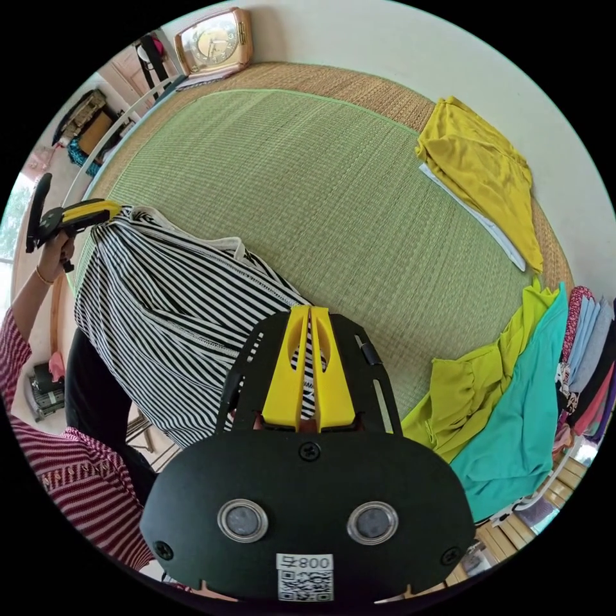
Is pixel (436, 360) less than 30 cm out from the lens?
yes
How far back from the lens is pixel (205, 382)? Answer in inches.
7.8
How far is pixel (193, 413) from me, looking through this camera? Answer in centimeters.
19.5
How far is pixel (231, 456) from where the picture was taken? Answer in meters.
0.040
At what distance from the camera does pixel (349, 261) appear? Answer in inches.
8.1
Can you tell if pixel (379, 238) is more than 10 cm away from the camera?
yes
